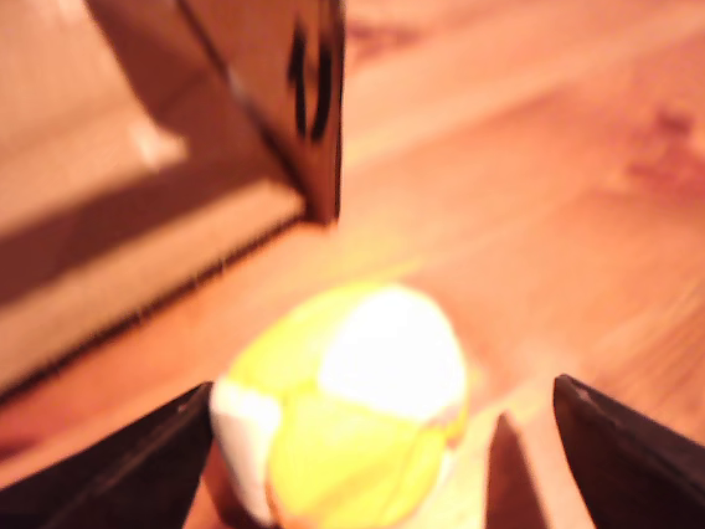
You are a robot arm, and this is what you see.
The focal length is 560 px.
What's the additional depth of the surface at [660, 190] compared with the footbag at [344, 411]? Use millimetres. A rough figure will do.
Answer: 91 mm
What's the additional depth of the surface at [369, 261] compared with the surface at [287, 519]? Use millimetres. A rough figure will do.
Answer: 68 mm
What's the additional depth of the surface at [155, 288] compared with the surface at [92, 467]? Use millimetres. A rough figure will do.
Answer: 68 mm
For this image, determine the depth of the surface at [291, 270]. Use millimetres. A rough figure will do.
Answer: 168 mm
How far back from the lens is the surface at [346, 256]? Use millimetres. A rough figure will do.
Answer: 171 mm
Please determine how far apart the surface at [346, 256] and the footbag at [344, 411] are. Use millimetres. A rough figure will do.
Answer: 76 mm
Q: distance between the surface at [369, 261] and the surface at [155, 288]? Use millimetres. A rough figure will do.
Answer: 62 mm
